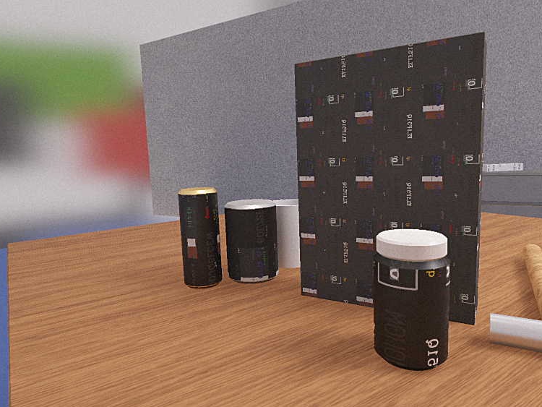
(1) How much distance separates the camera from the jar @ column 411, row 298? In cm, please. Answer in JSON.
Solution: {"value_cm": 30.1}
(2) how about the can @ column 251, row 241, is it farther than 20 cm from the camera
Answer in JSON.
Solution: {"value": true}
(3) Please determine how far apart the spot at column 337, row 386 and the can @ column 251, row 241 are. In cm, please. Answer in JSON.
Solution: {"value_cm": 25.6}
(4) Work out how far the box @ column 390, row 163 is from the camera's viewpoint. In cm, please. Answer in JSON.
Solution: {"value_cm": 40.9}
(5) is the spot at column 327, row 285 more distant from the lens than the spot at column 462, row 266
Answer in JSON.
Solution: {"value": true}
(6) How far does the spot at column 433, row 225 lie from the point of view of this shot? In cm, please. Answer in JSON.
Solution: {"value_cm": 39.5}
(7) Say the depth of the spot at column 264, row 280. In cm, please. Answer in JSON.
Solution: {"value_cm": 53.6}
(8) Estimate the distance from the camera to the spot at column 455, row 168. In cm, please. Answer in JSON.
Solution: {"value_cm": 37.8}
